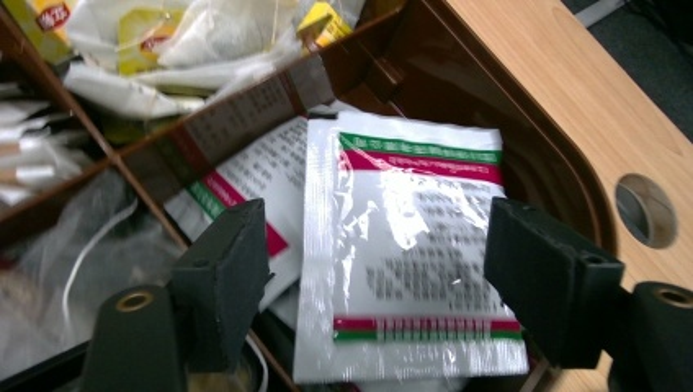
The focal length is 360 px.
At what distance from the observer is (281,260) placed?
10.4 centimetres

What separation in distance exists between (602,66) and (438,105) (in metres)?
0.18

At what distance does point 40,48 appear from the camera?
128mm

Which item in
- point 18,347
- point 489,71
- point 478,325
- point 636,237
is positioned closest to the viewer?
point 18,347

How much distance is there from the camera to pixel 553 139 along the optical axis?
13.5 cm

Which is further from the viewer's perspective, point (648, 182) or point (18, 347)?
point (648, 182)

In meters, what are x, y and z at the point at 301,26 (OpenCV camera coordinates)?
(-0.018, -0.070, 0.147)

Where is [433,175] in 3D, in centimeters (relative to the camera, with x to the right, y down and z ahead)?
(2.9, -0.7, 11.9)

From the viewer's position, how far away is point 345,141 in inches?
4.72

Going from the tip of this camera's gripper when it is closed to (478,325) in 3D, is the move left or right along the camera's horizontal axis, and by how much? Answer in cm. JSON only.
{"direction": "right", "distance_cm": 3.1}

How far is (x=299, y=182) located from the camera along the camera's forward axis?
0.390ft

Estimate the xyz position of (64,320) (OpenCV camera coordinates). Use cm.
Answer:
(-6.3, 2.8, 8.0)

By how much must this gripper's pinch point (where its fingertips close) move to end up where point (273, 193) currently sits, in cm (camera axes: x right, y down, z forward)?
(-3.2, -0.7, 0.4)

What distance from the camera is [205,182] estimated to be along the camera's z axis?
0.432 ft

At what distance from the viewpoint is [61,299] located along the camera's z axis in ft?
0.27

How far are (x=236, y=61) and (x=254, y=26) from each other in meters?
0.02

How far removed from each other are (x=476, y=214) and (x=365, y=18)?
10.5 cm

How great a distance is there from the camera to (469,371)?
4.01 inches

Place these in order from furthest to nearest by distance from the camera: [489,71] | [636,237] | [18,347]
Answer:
[636,237], [489,71], [18,347]

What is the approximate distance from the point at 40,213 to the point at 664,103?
1844 mm

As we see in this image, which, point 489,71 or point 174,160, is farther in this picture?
point 489,71

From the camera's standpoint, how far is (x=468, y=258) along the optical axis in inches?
4.37

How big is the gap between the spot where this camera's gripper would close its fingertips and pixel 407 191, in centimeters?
1.4

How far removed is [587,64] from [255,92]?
0.829ft

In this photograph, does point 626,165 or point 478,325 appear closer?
point 478,325

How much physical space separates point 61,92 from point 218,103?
1.63 inches

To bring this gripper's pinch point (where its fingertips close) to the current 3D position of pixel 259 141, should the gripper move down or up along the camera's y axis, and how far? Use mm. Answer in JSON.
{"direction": "up", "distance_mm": 29}
